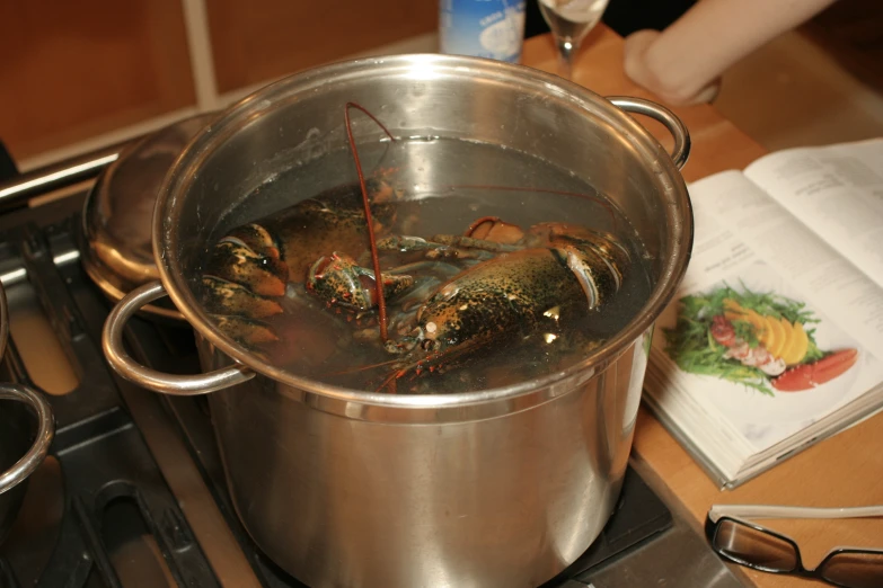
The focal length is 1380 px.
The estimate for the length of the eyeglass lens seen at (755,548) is 0.050 m.
